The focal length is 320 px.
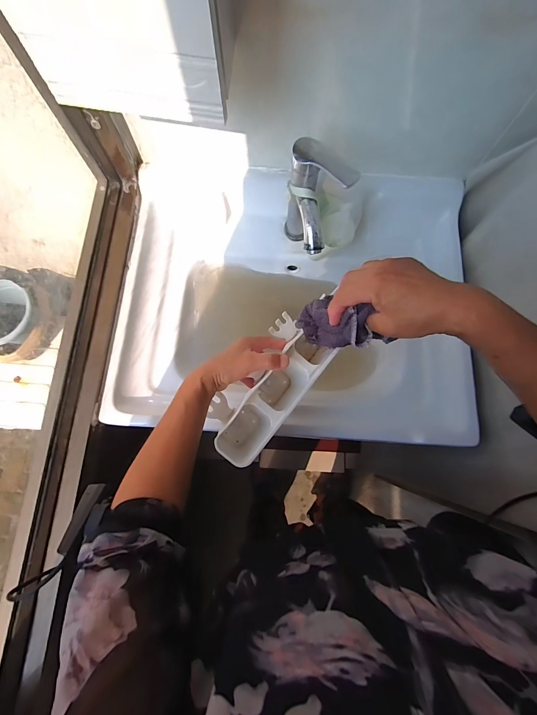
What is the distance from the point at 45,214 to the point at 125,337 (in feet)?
1.673

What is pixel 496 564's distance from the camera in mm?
255

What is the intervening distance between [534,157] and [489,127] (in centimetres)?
8.8

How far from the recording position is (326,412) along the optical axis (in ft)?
1.858

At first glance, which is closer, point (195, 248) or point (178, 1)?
point (178, 1)

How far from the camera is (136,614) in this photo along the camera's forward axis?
0.234 metres

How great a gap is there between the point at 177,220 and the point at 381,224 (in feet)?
1.353

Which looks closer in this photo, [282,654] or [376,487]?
[282,654]

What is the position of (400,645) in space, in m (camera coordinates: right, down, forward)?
(0.086, 0.188, 0.206)

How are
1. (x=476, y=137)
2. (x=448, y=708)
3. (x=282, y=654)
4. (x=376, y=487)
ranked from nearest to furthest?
(x=448, y=708)
(x=282, y=654)
(x=476, y=137)
(x=376, y=487)

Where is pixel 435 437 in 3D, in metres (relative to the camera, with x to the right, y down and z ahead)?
(0.266, 0.127, 0.503)

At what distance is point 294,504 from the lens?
1266mm

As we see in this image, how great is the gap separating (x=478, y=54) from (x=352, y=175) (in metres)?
0.212

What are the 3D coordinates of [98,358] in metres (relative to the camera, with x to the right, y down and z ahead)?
(-0.277, 0.002, 0.514)

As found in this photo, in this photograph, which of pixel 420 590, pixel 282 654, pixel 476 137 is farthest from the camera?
pixel 476 137

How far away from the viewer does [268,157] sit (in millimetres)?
568

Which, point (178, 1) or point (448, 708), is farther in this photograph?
point (178, 1)

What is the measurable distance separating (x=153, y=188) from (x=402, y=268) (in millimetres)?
521

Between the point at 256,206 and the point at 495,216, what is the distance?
1.370 feet

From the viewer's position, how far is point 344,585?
0.886ft

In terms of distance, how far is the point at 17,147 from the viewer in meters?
0.600

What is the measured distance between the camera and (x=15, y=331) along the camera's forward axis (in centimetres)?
98.6

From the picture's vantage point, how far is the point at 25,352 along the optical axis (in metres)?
1.017
